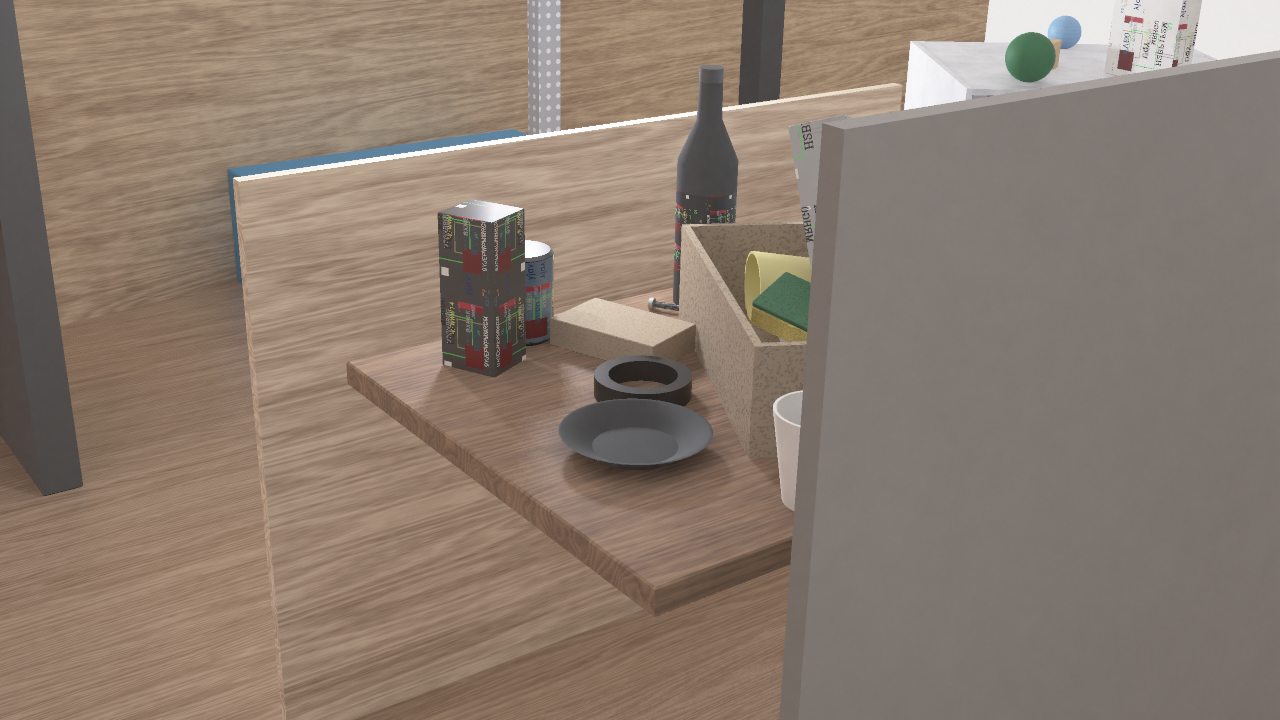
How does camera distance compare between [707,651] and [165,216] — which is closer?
[707,651]

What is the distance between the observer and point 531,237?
2.04m

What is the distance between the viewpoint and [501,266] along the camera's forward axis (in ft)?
5.07

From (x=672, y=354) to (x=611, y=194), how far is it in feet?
1.75

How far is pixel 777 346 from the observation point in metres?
1.37

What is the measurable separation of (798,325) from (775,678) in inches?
37.54

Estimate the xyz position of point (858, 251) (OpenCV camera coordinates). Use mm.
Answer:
(141, -70, 915)

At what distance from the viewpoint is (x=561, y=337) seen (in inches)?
65.47

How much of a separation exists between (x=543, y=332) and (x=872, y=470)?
2.418ft

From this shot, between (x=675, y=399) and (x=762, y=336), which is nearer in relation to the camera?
(x=675, y=399)

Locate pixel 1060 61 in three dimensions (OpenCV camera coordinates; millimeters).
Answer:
(526, -373, 1770)

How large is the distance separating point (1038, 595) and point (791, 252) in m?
0.68

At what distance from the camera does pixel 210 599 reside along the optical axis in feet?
7.96

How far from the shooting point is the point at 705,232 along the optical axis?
1.73m

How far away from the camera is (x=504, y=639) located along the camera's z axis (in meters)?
2.26

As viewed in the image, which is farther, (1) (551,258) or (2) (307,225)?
(2) (307,225)

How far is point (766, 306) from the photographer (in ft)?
4.88
